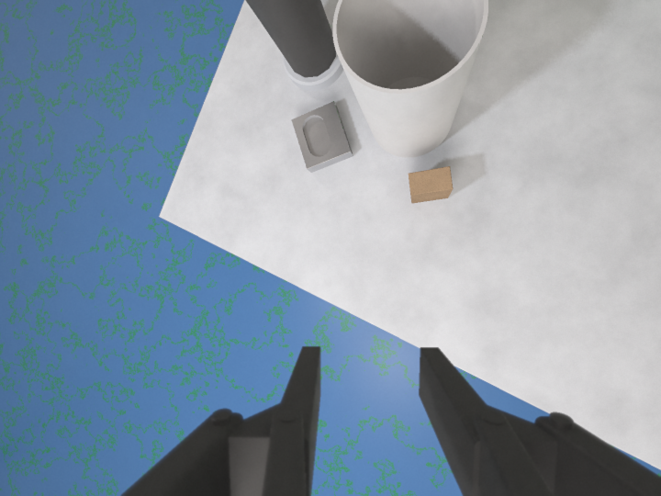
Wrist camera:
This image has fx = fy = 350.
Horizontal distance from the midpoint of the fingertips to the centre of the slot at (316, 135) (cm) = 23.7
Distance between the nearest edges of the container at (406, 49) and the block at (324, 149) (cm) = 3.4
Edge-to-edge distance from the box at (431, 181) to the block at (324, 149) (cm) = 8.7
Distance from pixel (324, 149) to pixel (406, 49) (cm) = 15.5
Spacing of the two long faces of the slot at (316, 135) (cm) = 3.2
